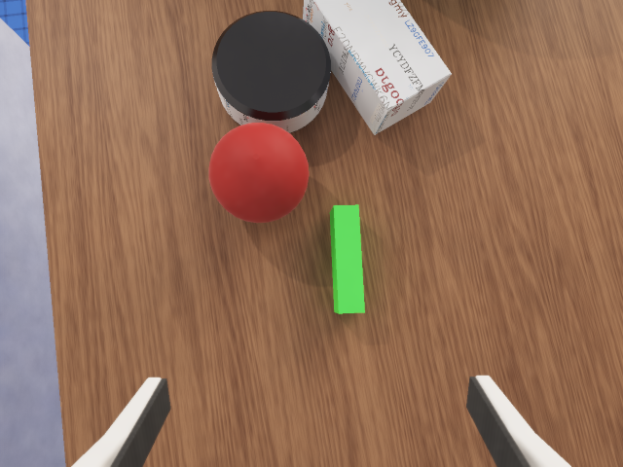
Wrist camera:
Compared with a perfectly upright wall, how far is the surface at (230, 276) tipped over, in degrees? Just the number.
90
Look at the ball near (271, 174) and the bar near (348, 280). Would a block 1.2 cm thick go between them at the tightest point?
yes
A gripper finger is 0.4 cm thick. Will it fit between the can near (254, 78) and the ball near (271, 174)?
yes
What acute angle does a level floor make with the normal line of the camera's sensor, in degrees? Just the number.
80
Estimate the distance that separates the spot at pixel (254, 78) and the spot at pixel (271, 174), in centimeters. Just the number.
8.4
